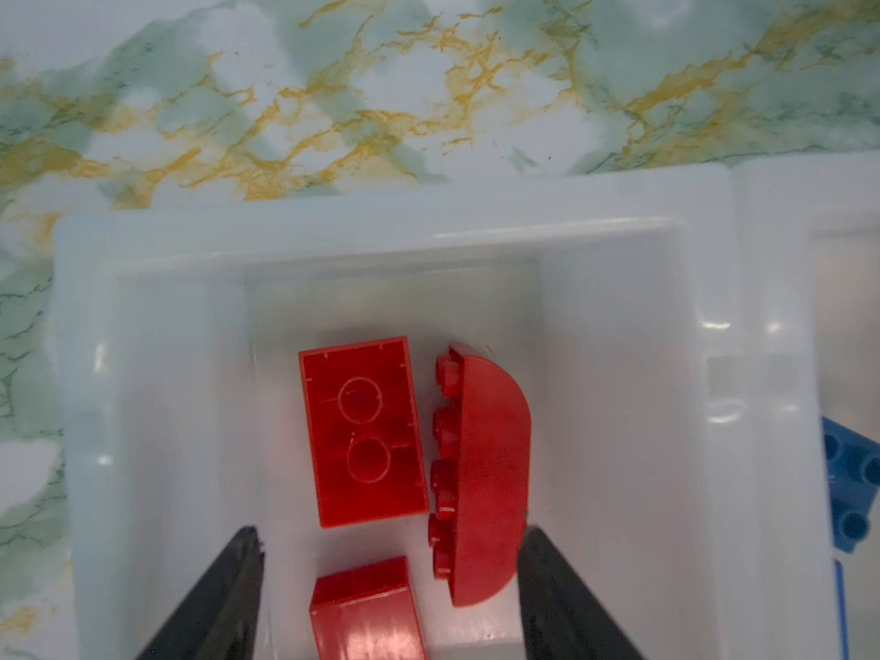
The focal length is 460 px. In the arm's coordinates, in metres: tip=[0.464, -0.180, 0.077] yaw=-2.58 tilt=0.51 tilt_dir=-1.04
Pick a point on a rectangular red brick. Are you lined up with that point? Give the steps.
Rectangular red brick: pixel (362, 431)
Going straight down, the gripper lands at: (378, 480)
Error right in the image ~ -0.005 m
Error up in the image ~ 0.013 m
Image right, in the arm's axes = (cos(yaw), sin(yaw)) = (cos(-2.58), sin(-2.58)) = (-0.846, -0.533)
Image up, in the arm's axes = (-sin(yaw), cos(yaw)) = (0.533, -0.846)
Move = error right * image right + error up * image up = -0.005 * (-0.846, -0.533) + 0.013 * (0.533, -0.846) = (0.011, -0.008) m
Goal = tip + move = (0.464, -0.180) + (0.011, -0.008) = (0.475, -0.188) m
Length of the move = sqrt(0.011**2 + (-0.008)**2) = 0.014 m
Lined up (within 0.02 m)? 0.014 < 0.02, so yes
